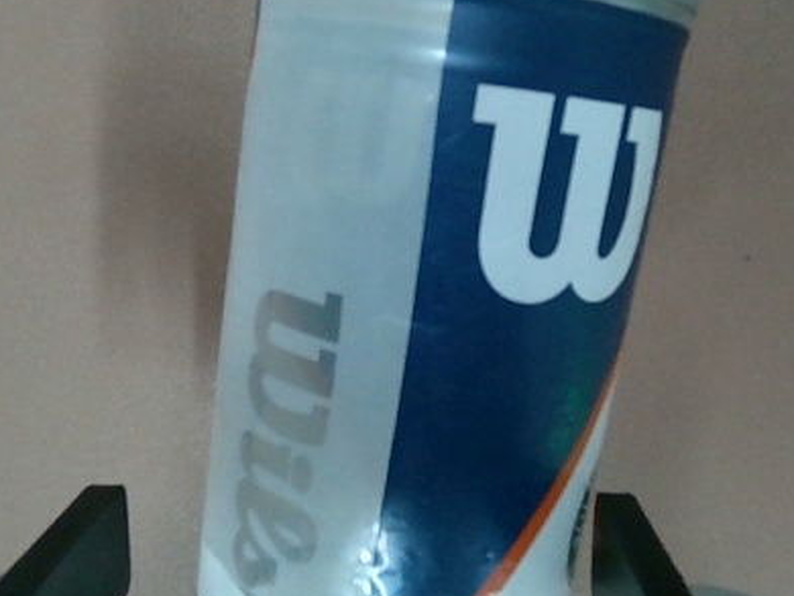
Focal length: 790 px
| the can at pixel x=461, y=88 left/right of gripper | Right. |
